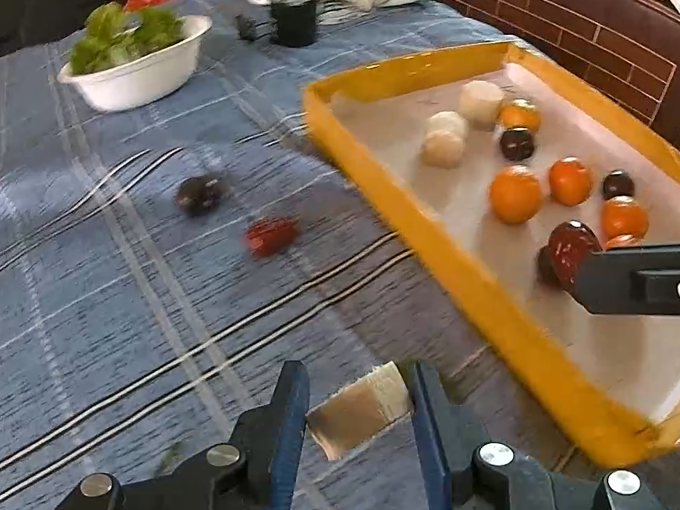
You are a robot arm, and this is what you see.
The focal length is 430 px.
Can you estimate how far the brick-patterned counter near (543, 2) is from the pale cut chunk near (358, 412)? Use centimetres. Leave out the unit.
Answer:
111.1
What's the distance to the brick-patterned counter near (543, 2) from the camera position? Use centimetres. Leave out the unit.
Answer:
85.3
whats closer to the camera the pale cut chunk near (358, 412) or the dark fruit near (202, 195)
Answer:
pale cut chunk
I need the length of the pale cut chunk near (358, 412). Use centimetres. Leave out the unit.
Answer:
2.9
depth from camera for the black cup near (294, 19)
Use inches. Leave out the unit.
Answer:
16.3
